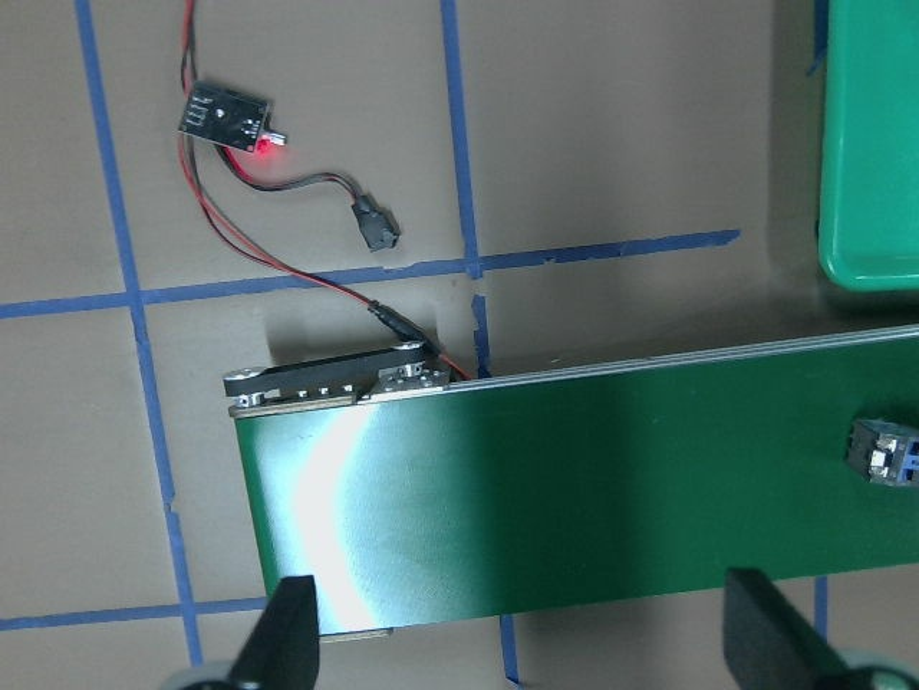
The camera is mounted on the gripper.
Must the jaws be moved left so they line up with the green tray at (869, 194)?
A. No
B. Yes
A. No
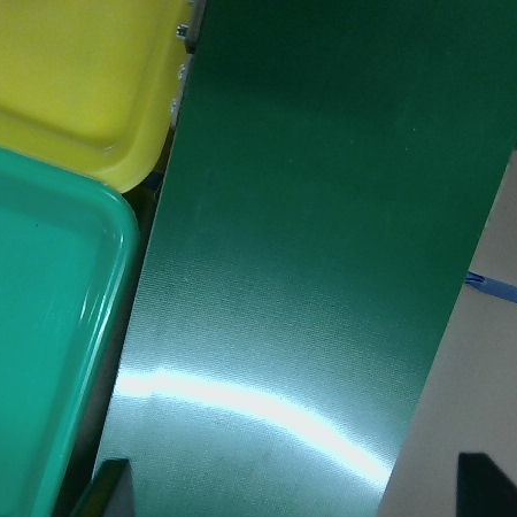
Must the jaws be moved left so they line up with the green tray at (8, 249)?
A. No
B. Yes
B. Yes
